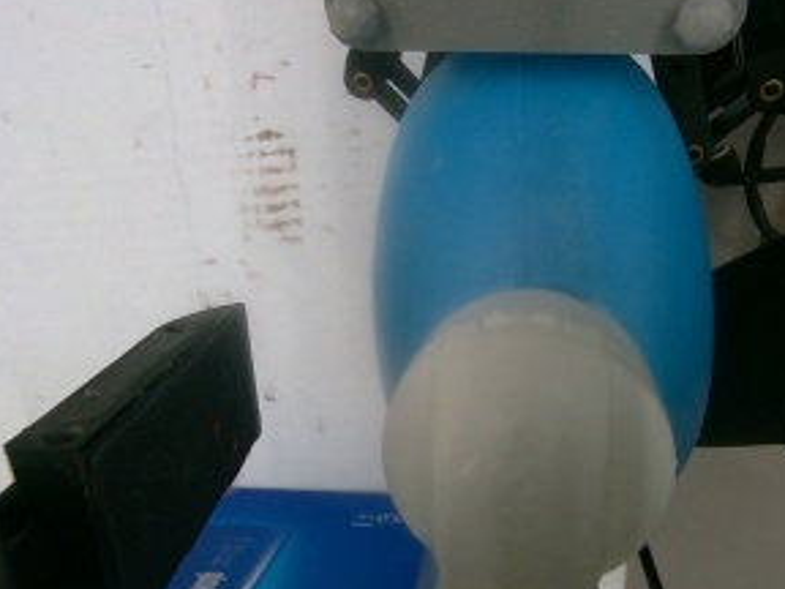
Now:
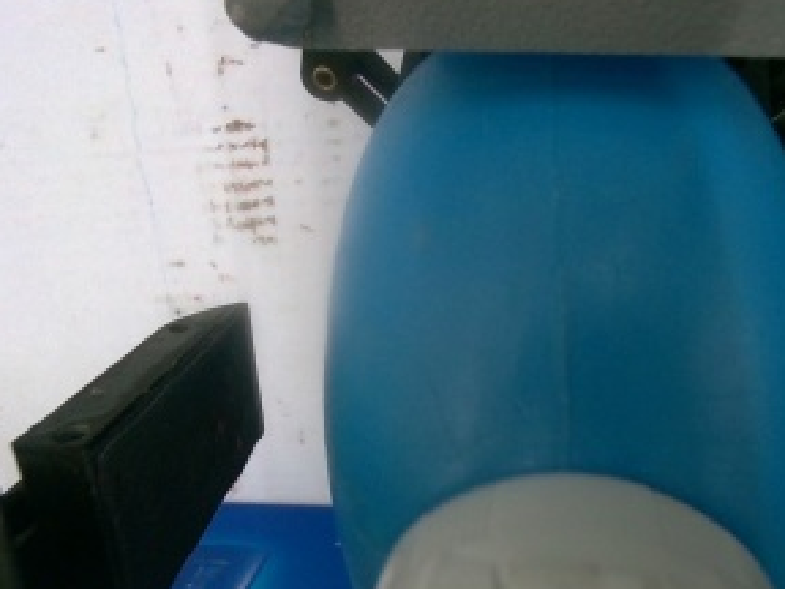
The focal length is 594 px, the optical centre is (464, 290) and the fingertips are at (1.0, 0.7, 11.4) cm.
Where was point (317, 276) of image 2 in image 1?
[338, 273]
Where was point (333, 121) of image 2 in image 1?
[355, 131]
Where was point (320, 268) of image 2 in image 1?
[340, 264]
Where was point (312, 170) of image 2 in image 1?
[335, 175]
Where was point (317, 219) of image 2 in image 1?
[339, 220]
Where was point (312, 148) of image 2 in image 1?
[335, 155]
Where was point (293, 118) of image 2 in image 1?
[319, 128]
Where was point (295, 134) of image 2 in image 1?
[321, 143]
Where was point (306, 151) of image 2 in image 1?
[330, 158]
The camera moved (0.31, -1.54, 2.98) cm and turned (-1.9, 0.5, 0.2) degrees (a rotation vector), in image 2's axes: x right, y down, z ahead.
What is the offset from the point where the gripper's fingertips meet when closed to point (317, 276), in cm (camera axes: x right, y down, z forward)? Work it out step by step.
Same point in image 1: (338, 273)
Lens distortion: small
With the camera's turn undone = (338, 273) rotated by (1.9, -0.5, -0.2) degrees = (332, 254)
Parallax in y = 254 - 276 = -22 px
Pixels from centre = 254 - 290 = -36 px
Depth = (focal length · move down - pixels from centre · move ahead) / parallax = (594 · (-1.54) - (-36) · 2.98) / (-22) = (-914.76 - (-107.28)) / (-22) = -807.48 / (-22) = 36.7 cm
Right of the camera = (x - centre x) · depth / focal length = (317 - 464) · 36.7 / 594 = -9.1 cm
Down from the camera = (y - centre y) · depth / focal length = (276 - 290) · 36.7 / 594 = -0.9 cm
From the fingertips = (right, down, depth) - fingertips = (-9.1, -0.9, 36.7) - (1.0, 0.7, 11.4) = (-10.1, -1.6, 25.3) cm
Would closing now pinch that exact spot? no
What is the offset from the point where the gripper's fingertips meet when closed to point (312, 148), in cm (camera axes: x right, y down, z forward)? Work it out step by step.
Same point in image 1: (335, 155)
Lens distortion: small, but the point shifts too little to triangulate reliably
Depth ≈ 34.1 cm
Right of the camera = (x - centre x) · depth / focal length = (312 - 464) · 34.1 / 594 = -8.7 cm
Down from the camera = (y - centre y) · depth / focal length = (148 - 290) · 34.1 / 594 = -8.2 cm
From the fingertips = (right, down, depth) - fingertips = (-8.7, -8.2, 34.1) - (1.0, 0.7, 11.4) = (-9.7, -8.9, 22.7) cm
Would closing now pinch that exact spot? no
